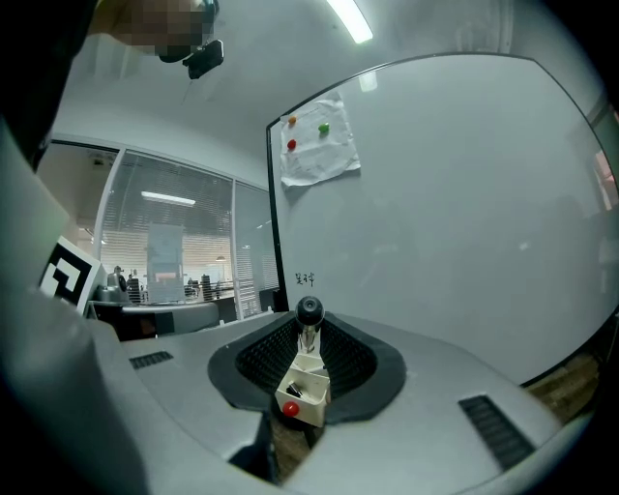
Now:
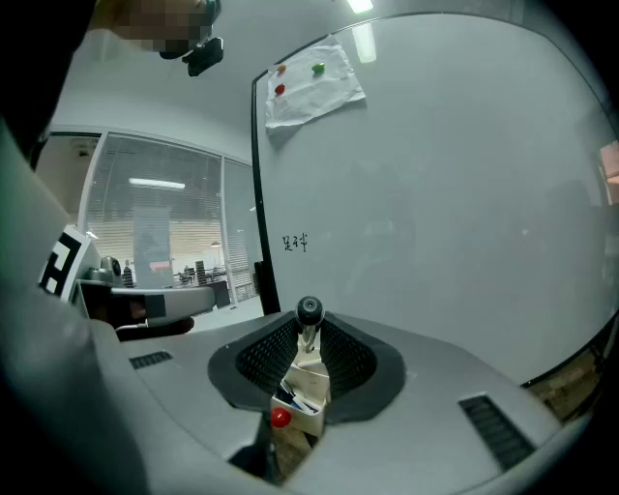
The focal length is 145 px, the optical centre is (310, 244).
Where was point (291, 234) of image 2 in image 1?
[302, 272]
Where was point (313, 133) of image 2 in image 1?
[320, 196]
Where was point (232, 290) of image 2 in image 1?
[239, 306]
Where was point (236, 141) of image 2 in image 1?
[247, 165]
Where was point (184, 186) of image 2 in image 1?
[194, 202]
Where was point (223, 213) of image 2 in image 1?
[233, 231]
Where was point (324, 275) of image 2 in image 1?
[325, 304]
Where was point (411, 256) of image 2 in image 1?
[385, 295]
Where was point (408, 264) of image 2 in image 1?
[383, 300]
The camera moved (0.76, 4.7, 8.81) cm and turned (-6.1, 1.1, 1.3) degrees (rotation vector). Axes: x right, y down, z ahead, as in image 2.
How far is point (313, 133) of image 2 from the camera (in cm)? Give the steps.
Same point in image 1: (320, 196)
Lens distortion: too large to triangulate
Depth by eye ≈ 21.2 cm
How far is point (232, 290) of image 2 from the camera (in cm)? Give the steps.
Same point in image 1: (239, 306)
Lens distortion: too large to triangulate
Depth by eye ≈ 130.4 cm
